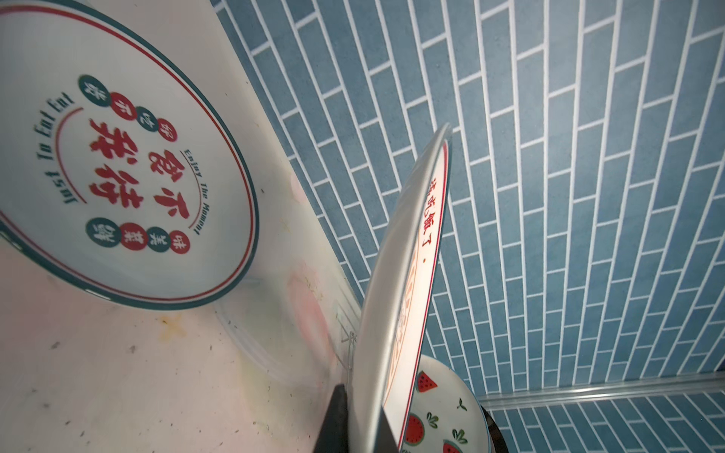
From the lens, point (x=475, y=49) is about 37cm away.
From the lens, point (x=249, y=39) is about 39cm away.
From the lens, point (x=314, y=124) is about 45cm away.
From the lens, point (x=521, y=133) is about 42cm away.
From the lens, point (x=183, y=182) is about 23cm away.
